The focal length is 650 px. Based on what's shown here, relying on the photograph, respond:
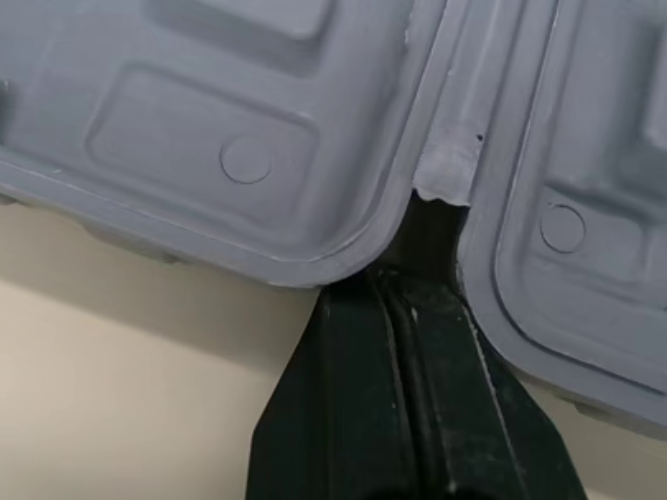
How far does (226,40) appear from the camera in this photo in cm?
10.3

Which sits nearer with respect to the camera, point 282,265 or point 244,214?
point 282,265

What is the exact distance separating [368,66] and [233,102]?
23 millimetres

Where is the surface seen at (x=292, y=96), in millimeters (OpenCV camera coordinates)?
(-7, -25, 104)

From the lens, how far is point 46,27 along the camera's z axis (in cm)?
10.0

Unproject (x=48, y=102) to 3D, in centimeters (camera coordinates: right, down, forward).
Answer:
(-4.4, -2.3, 9.8)

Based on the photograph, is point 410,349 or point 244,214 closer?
point 410,349

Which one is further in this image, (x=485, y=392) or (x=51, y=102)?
(x=51, y=102)

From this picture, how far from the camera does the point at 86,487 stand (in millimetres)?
92

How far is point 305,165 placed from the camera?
0.101m

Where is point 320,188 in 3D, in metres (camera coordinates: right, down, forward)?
(-0.002, -0.010, 0.100)

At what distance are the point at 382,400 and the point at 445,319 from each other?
1.8cm

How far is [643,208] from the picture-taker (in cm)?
10.6

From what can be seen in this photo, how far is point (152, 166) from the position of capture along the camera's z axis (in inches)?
3.87

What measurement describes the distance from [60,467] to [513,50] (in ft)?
0.288

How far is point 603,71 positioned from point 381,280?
56mm

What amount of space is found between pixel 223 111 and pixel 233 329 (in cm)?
3.4

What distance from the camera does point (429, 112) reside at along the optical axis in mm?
88

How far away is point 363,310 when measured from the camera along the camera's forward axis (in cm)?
8.3

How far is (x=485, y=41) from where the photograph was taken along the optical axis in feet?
0.303
